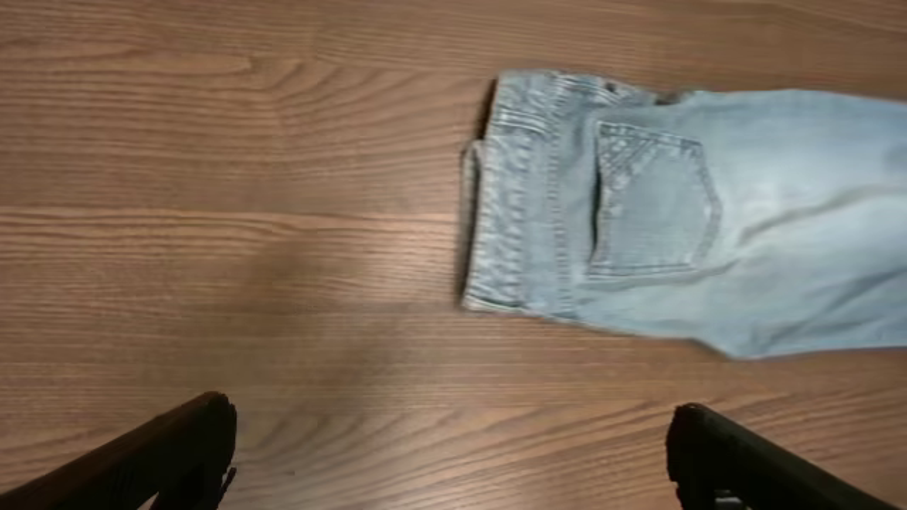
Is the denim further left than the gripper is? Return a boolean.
False
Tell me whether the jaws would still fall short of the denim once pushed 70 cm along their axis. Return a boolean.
False
